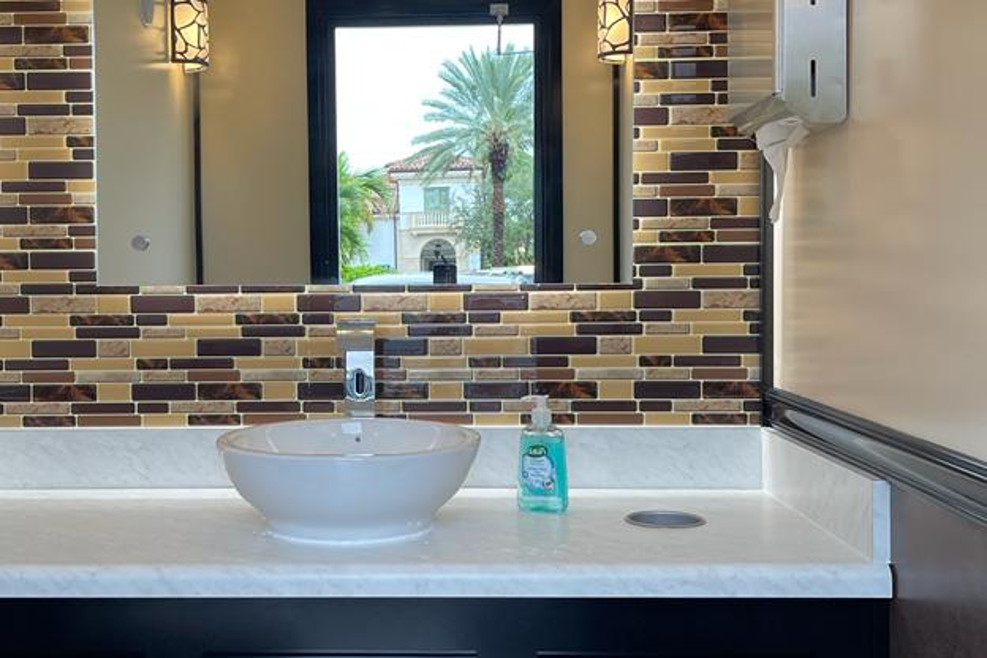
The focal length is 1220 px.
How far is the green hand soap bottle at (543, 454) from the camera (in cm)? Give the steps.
Edge pixels: (543, 395), (543, 513)
True size ~ 21.8 cm
Size in pixels = 513 - 395 = 118 px
Depth = focal length * true size / size in pixels = 1220 * 21.8 / 118 = 225.4 cm
